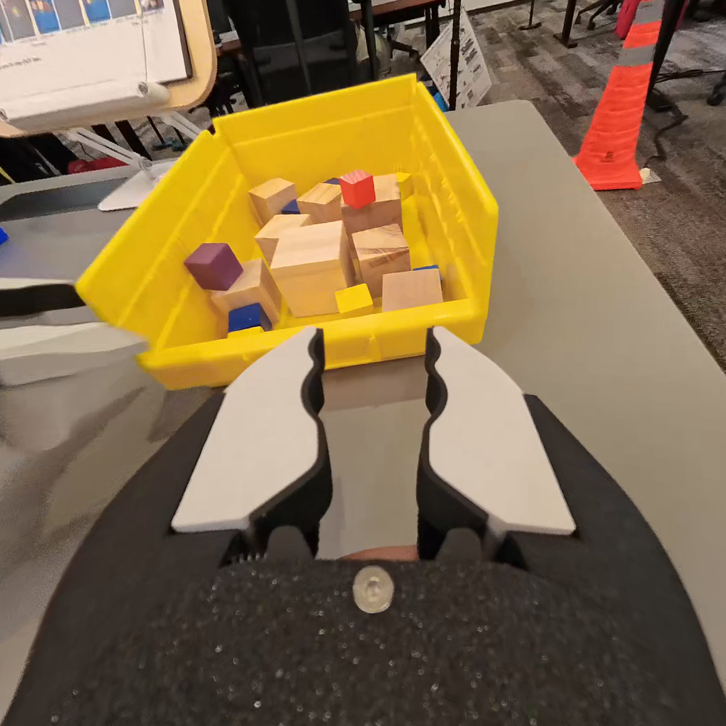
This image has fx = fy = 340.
Input: How far apart are the grey table at (585, 346) and the orange cone at (624, 97) in real space, point to point (cm)? A rough figure will do.
Output: About 173 cm
Input: Tell me the distance between the camera and the orange cone at (624, 97). (Unit: cm) A rough figure will do.
Output: About 127 cm
Input: How much distance lies between point (326, 426) and the board at (84, 41), point to point (cm)? A rough figure will do.
Output: About 51 cm
Input: Estimate the distance between the camera and the board at (84, 41). (Unit: cm) A rough figure will do.
Output: About 38 cm
Input: What's the depth to the grey table at (585, 346) (cm)? A rough figure will do.
Output: About 21 cm
Input: Estimate how far from the lens point (643, 163) is. (Unit: cm) A rough figure will do.
Output: About 154 cm
Input: If you measured straight from point (491, 417) to point (689, 338) with a ruler, what would you get (cm)? A rough figure will do.
Output: About 21 cm
Input: How long would a straight line from point (293, 178) to point (643, 163) be (cm)? A rough figure will do.
Output: About 197 cm
